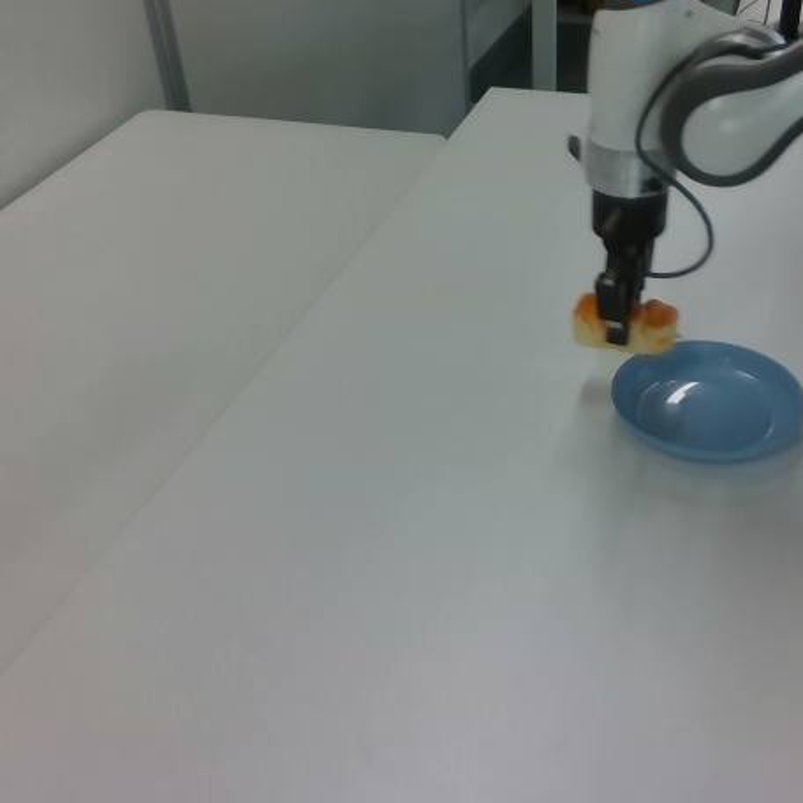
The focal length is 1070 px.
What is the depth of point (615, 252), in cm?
105.7
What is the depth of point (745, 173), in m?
0.882
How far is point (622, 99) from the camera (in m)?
0.955
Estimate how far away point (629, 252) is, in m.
1.058
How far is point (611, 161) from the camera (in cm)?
99.5
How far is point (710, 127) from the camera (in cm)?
85.8
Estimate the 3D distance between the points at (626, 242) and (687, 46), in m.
0.194
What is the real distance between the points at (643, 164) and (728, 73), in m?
0.151
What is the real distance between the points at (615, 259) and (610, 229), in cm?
3.3
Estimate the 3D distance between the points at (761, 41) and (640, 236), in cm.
21.1
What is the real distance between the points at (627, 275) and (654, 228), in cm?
5.8
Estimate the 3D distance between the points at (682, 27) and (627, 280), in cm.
25.9
